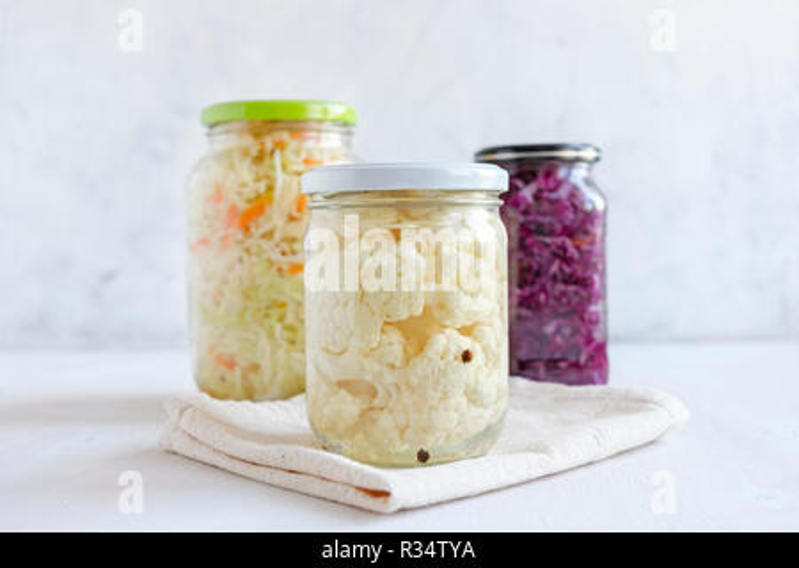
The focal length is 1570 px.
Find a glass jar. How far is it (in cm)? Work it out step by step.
Position in the image: (405, 309)
Endpoints: (405, 164), (409, 465)
Span in the image = √((409 - 405)² + (465 - 164)²) = 301 px
Real span ≈ 13.1 cm
Depth = focal length × real span / span in the image = 1570 × 13.1 / 301 = 68.3 cm
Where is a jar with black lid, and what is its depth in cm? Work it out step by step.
Position in the image: (554, 261)
Endpoints: (544, 144), (567, 384)
Span in the image = √((567 - 544)² + (384 - 144)²) = 241 px
Real span ≈ 13.2 cm
Depth = focal length × real span / span in the image = 1570 × 13.2 / 241 = 86.0 cm
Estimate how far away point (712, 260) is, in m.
1.083
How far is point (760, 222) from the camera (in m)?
1.081
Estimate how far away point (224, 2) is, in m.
1.029
